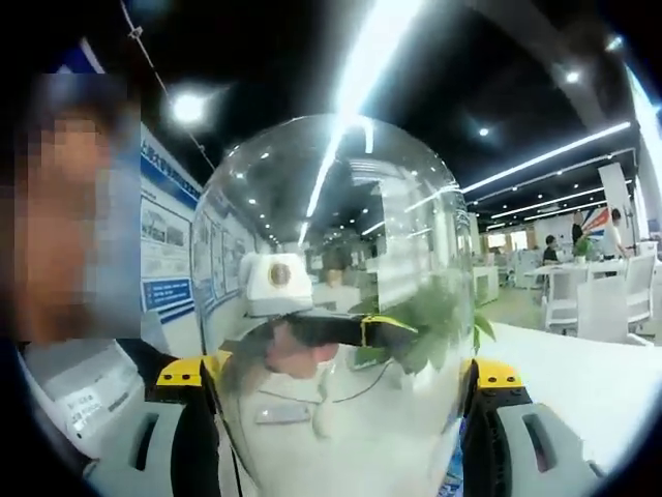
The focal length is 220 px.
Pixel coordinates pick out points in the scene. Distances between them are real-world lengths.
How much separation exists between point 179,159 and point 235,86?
1239 millimetres

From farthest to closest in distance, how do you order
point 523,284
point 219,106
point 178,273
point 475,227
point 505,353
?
point 475,227 → point 523,284 → point 178,273 → point 219,106 → point 505,353

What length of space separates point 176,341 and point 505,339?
8.900 ft

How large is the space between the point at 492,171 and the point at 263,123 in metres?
3.846

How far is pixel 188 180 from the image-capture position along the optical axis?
7.959ft

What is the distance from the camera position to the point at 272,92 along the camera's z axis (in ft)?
5.637

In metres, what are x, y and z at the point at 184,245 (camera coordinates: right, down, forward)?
(-2.002, -0.117, 2.308)

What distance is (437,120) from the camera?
2162mm

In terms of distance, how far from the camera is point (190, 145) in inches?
90.47

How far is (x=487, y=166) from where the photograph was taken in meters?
2.987

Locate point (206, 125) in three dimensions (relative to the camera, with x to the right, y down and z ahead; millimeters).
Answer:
(-1649, -1592, 1981)

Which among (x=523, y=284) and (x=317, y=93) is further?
(x=523, y=284)

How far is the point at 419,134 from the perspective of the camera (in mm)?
2480

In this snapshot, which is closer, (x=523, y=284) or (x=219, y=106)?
(x=219, y=106)

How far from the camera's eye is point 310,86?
1.682 m

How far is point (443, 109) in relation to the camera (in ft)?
6.353

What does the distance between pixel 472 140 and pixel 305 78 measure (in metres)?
2.370
